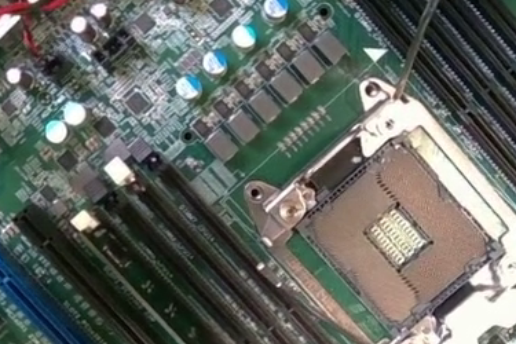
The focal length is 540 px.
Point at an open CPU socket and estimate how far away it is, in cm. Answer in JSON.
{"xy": [399, 230], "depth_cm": 20.2}
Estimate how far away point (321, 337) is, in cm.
20.1
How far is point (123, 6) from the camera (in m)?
0.20
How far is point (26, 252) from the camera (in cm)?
20.6
